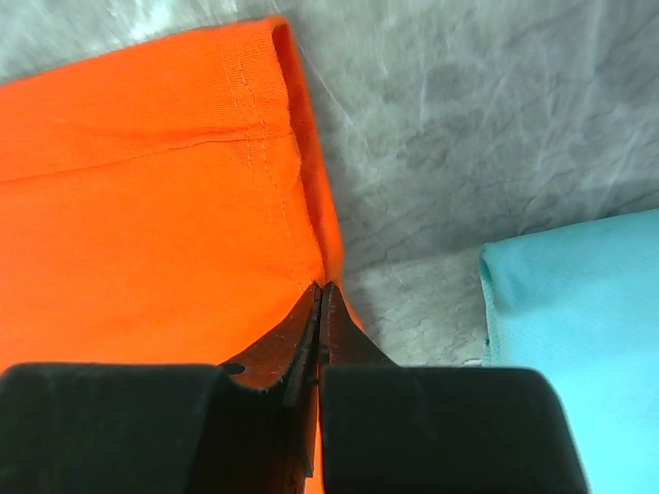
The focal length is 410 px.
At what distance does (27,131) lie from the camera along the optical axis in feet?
0.431

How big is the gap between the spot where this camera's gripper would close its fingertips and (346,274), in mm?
15

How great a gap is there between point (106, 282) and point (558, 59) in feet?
0.587

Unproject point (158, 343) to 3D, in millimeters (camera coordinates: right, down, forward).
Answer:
(-80, 44, 179)

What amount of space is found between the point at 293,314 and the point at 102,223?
8.9cm

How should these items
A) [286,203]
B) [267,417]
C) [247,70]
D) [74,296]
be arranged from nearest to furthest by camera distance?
1. [267,417]
2. [247,70]
3. [286,203]
4. [74,296]

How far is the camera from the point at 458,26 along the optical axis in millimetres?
113

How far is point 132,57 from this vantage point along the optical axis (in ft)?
0.393

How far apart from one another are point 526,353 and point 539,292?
0.080 feet

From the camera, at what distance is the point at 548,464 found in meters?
0.029

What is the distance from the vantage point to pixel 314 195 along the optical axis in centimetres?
13.9

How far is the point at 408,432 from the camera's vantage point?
0.100ft

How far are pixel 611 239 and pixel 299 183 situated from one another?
10.1 cm

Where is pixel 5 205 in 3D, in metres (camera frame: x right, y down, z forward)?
(-0.123, -0.015, 0.148)

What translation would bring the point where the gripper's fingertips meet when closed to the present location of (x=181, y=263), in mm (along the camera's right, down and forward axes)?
(-56, -11, 8)

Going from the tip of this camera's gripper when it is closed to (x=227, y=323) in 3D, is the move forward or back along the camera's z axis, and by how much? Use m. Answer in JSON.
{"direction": "forward", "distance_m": 0.021}

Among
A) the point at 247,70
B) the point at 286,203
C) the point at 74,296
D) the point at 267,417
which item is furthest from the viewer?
the point at 74,296

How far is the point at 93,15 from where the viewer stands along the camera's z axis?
11.7cm

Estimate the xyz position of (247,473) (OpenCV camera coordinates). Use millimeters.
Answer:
(-10, 26, 46)

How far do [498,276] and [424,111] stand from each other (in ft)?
0.186

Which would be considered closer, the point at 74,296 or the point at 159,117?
the point at 159,117

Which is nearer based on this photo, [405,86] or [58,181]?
[405,86]

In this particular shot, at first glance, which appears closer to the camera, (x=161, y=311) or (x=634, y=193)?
(x=634, y=193)

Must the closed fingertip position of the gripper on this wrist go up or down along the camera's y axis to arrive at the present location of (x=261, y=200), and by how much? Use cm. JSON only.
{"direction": "up", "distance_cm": 3.4}

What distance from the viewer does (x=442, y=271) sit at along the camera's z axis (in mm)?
156

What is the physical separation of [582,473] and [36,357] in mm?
227

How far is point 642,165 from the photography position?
0.425ft
